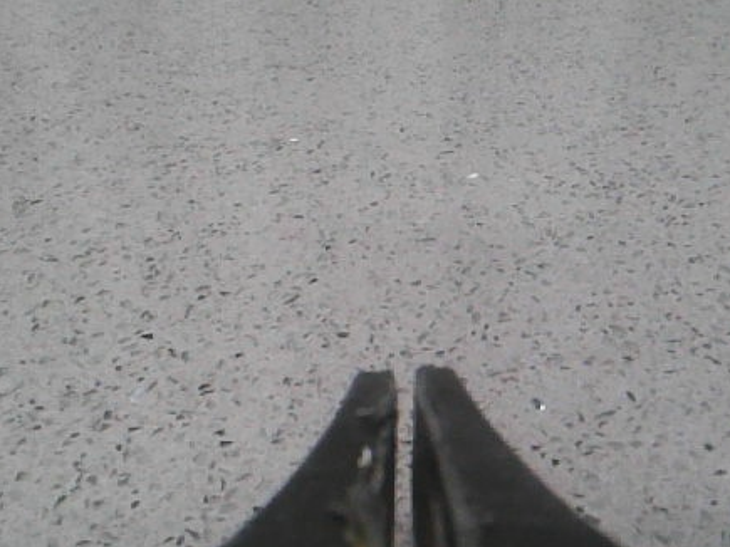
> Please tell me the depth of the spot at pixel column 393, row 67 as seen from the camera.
32.6 cm
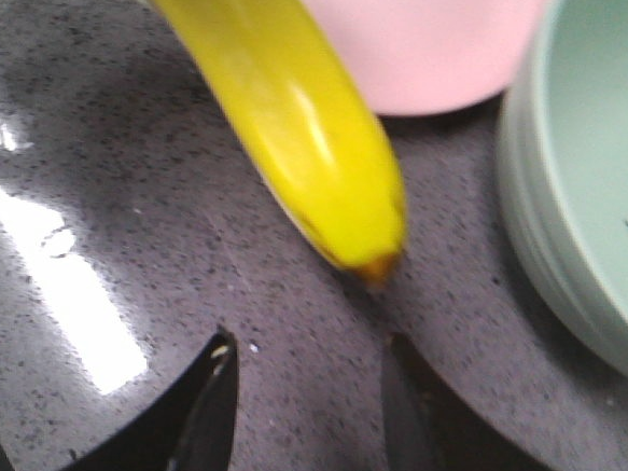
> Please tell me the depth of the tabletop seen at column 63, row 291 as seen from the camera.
22.0 cm
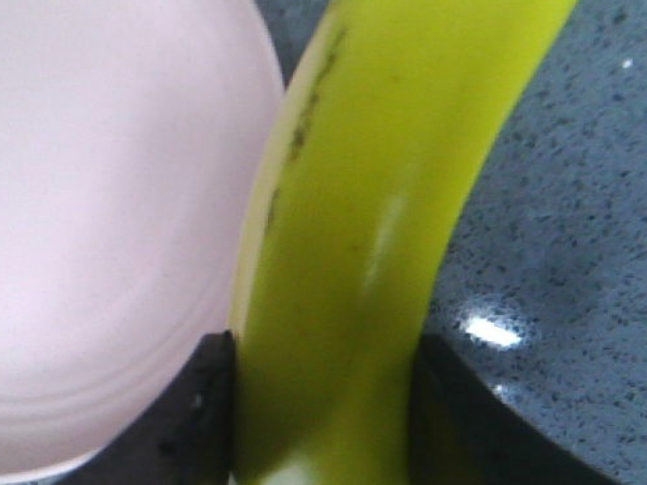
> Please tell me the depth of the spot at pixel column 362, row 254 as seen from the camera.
10.0 cm
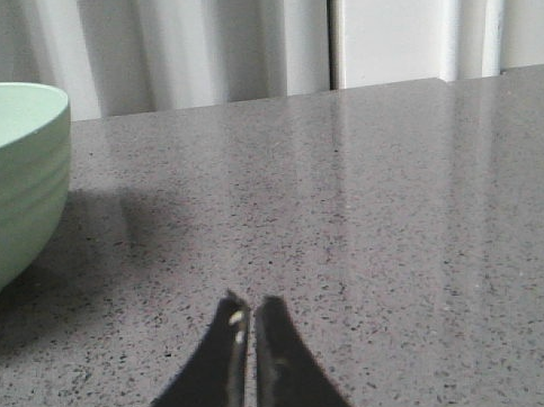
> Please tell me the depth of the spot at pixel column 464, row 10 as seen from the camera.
59.5 cm
